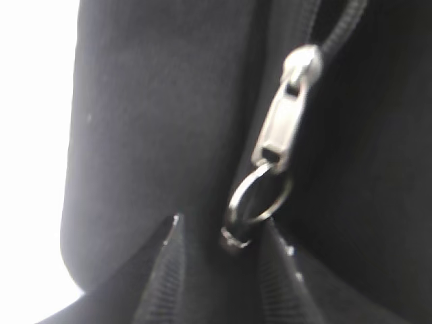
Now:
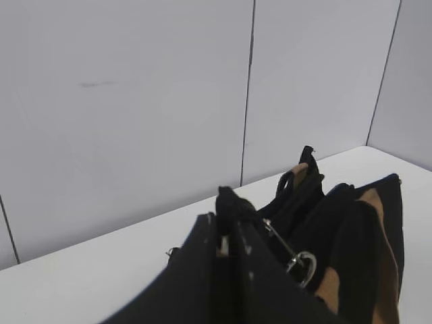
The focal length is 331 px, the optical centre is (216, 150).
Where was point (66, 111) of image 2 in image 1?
out of view
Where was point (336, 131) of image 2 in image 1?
out of view
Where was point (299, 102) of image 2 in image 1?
out of view
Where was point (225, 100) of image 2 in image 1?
out of view
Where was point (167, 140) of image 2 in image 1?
out of view
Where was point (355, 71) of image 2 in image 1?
out of view
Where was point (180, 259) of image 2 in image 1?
on the gripper
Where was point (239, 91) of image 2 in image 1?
out of view
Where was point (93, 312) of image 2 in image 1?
out of view
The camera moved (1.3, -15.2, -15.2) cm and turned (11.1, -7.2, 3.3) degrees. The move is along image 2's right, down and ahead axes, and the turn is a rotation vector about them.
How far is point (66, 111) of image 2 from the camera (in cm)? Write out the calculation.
Same point in image 1: out of view, so can't triangulate
Estimated depth ≈ 44.0 cm
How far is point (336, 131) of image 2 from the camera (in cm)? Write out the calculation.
Same point in image 1: out of view, so can't triangulate
Estimated depth ≈ 79.7 cm
